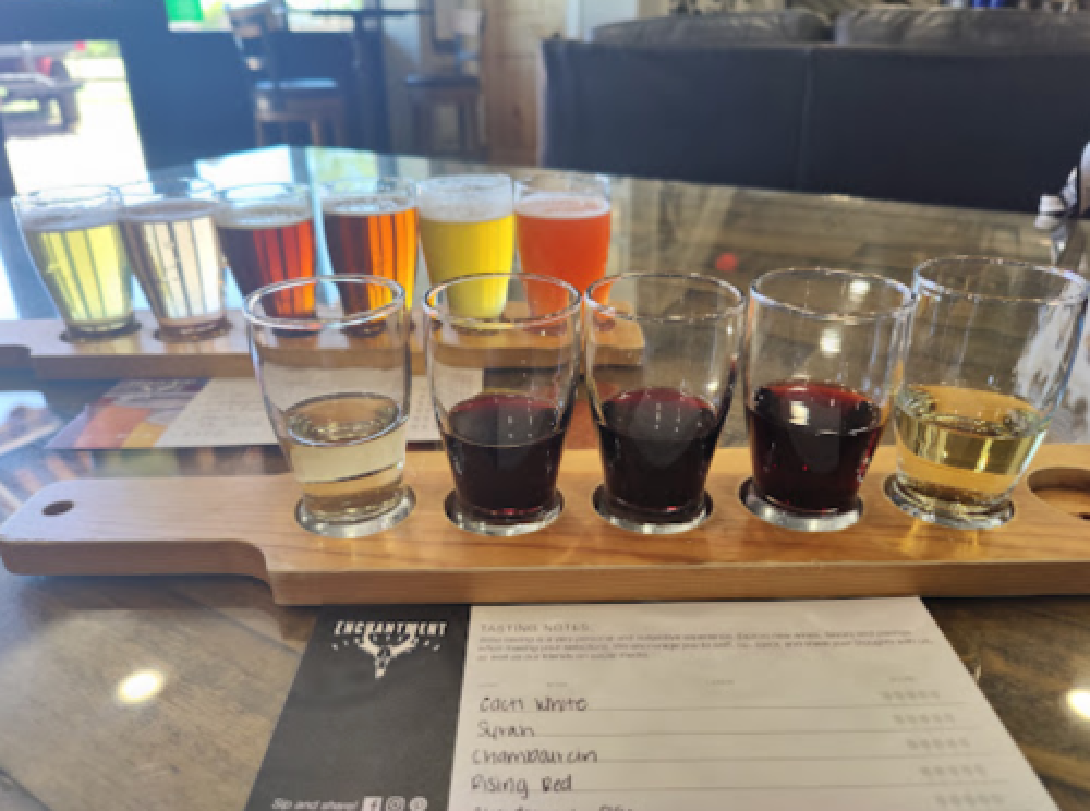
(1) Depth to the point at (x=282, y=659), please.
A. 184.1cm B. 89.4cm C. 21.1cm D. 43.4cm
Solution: D
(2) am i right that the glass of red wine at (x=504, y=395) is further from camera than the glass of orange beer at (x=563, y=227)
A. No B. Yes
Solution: A
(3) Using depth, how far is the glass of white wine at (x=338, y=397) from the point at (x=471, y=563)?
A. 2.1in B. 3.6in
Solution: B
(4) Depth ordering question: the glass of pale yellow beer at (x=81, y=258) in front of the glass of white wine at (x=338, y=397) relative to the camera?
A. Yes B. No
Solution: B
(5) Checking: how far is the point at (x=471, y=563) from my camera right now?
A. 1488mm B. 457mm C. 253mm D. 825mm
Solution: B
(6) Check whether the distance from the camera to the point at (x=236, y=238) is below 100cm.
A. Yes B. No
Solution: A
